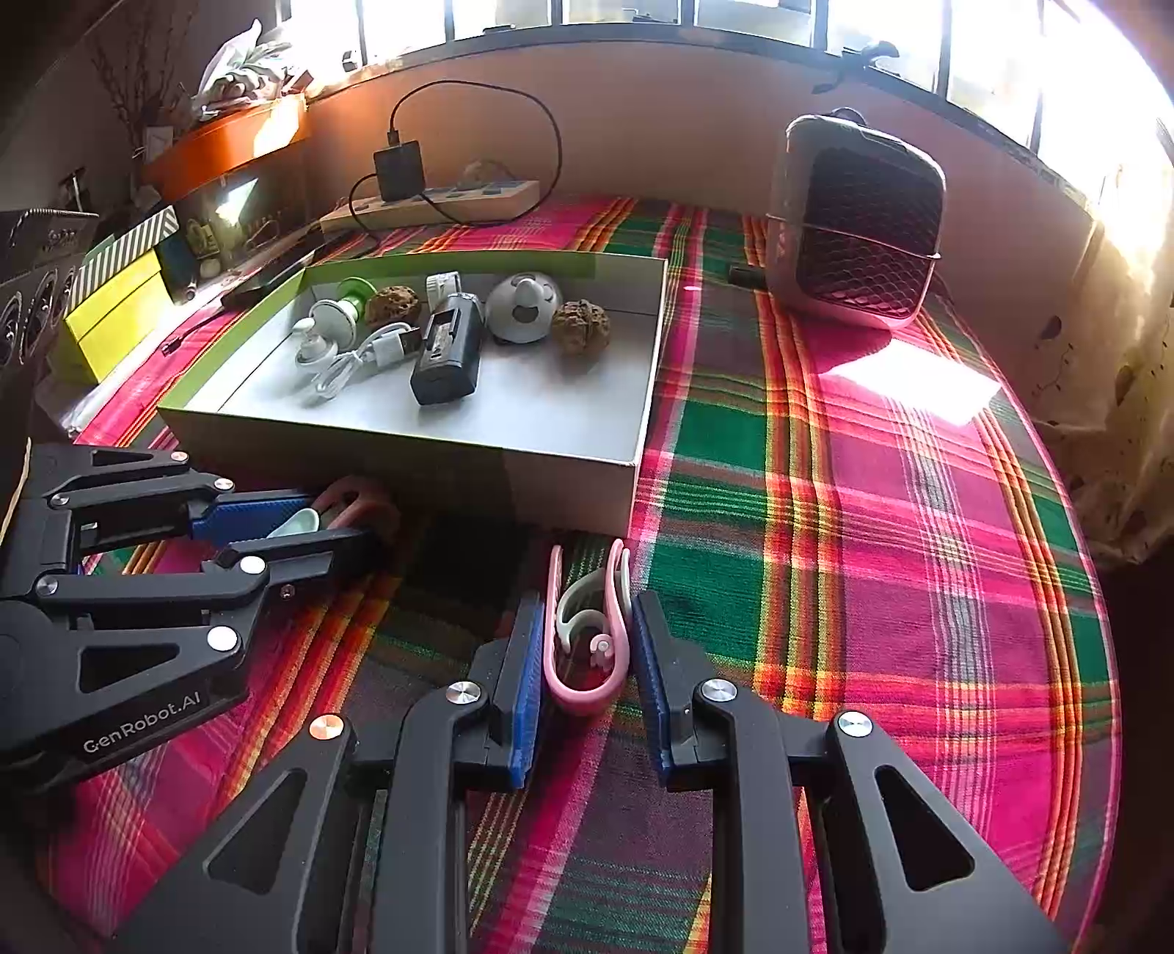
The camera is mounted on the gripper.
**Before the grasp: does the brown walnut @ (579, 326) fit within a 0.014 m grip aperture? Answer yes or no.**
No

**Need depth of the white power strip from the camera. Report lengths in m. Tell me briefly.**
Close to 0.355 m.

